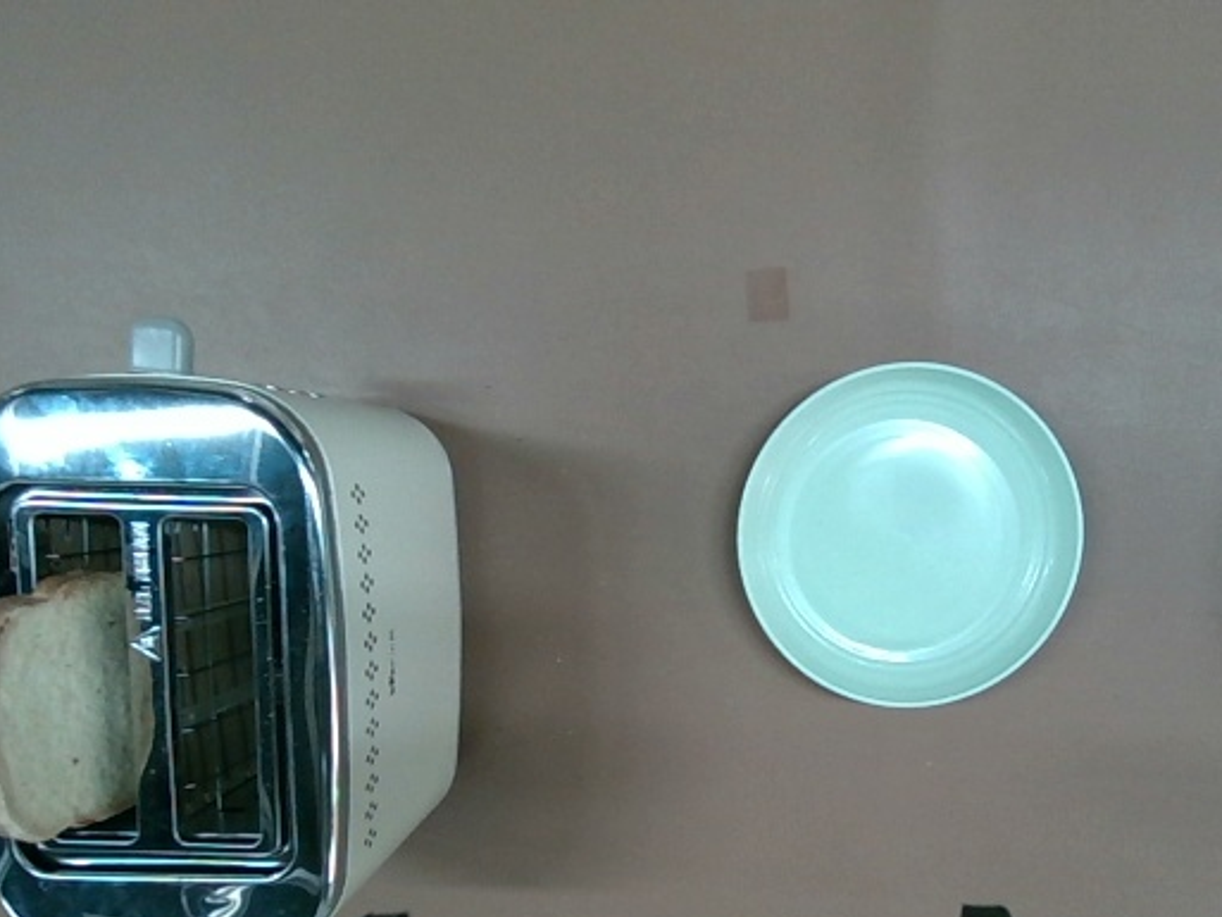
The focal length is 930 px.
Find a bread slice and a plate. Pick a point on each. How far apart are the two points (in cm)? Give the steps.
Bread slice: at (67, 715), depth: about 36.6 cm
Plate: at (911, 513), depth: about 54.7 cm
Offset across the image: about 38.0 cm
Depth offset = 54.7 - 36.6 = 18.1 cm
Distance = sqrt(offset across the image^2 + depth offset^2) = sqrt(38.0^2 + 18.1^2) = 42.1 cm
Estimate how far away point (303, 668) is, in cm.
38.2
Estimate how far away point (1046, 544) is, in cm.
54.2
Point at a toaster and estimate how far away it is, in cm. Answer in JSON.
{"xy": [275, 522], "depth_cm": 37.2}
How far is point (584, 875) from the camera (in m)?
0.579
